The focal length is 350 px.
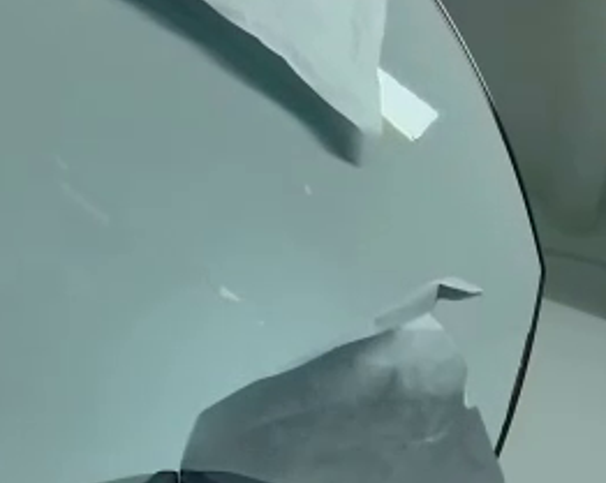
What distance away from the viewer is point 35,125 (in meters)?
0.106

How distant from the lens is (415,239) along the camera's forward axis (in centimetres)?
28.8

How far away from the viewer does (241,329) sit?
16.0 centimetres

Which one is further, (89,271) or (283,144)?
(283,144)

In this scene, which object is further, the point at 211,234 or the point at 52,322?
the point at 211,234

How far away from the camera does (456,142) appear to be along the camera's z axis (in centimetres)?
38.9

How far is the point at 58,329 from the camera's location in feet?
0.331

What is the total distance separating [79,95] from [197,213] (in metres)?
0.072

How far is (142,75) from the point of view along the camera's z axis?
143 millimetres

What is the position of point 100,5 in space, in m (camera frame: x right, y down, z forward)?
(-0.084, -0.117, 0.134)

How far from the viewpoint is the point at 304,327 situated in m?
0.189

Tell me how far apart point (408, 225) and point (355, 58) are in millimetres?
128

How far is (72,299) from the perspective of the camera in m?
0.107

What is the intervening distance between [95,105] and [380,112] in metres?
0.200

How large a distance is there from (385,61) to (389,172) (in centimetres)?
10.8

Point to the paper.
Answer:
(357, 417)

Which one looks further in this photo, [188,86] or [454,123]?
[454,123]

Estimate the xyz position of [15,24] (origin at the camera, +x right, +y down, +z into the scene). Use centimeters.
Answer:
(-10.9, -9.9, 10.4)
